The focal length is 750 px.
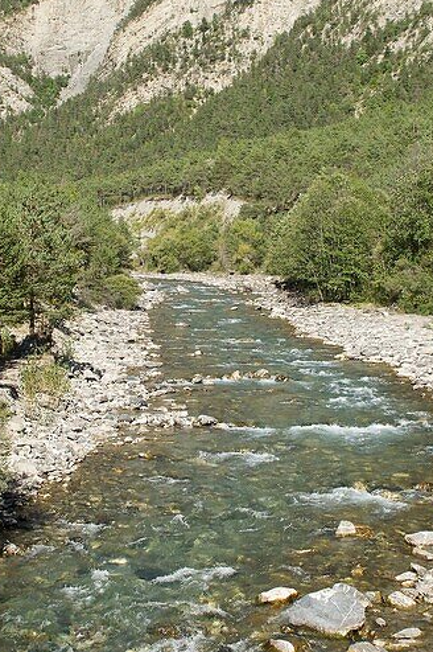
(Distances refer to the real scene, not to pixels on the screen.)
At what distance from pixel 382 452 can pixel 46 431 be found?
8.89 m

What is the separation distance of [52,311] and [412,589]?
21.9 meters

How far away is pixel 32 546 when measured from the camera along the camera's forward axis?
1397 cm

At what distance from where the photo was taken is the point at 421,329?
38473 millimetres

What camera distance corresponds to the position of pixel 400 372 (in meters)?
29.3

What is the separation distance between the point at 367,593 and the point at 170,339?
2654 cm

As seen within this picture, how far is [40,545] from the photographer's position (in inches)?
553

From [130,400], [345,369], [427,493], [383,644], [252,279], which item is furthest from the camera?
[252,279]

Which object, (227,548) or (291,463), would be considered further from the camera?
(291,463)

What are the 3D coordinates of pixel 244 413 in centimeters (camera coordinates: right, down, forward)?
(83, 263, 2341)

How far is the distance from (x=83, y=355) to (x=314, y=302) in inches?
955

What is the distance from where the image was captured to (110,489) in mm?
16963

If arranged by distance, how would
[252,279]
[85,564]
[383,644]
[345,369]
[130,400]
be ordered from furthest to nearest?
[252,279]
[345,369]
[130,400]
[85,564]
[383,644]

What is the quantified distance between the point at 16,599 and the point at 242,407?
502 inches

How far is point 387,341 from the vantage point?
35.7 metres

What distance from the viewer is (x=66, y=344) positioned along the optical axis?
3043 centimetres

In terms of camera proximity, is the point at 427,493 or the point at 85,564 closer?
the point at 85,564

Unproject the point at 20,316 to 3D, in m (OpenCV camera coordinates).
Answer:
(-7.71, -0.38, 29.07)

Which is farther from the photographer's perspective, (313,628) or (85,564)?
(85,564)

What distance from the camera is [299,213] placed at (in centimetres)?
5619

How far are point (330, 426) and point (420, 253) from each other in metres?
27.8

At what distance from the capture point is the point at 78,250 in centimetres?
4330

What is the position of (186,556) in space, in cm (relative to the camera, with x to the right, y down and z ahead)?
(-56, 411, 1384)
